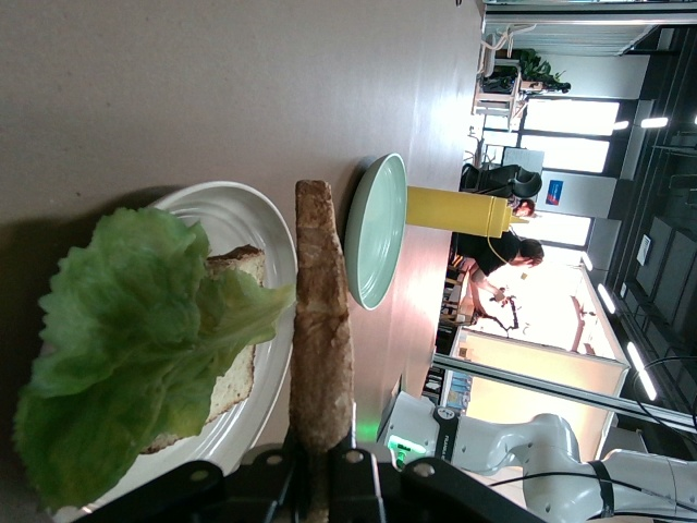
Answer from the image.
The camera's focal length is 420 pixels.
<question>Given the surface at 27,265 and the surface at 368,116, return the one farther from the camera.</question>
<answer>the surface at 368,116</answer>
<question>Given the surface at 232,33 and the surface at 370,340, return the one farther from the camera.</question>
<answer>the surface at 370,340</answer>
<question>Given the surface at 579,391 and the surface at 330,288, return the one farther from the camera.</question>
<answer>the surface at 579,391</answer>
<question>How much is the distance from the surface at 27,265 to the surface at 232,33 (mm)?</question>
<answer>170 mm</answer>
